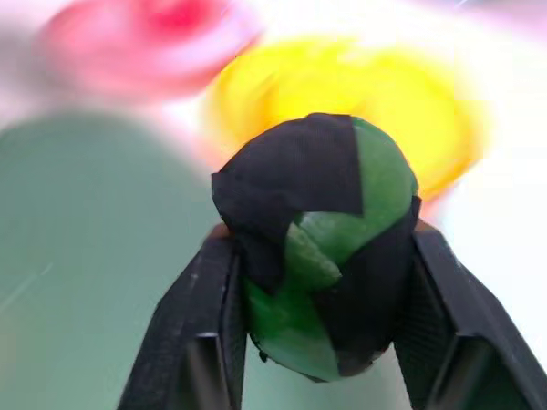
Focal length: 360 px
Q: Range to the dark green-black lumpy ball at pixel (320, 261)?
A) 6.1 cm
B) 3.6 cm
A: A)
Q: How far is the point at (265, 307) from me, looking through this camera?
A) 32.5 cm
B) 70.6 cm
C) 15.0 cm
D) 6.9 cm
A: D)
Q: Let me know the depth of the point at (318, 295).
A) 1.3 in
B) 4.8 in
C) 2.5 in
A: C)
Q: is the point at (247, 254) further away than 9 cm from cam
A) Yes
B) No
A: B)
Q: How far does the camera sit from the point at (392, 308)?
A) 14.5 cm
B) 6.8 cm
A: B)
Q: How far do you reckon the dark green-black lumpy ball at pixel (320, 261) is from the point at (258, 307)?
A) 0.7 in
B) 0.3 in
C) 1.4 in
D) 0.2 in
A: A)
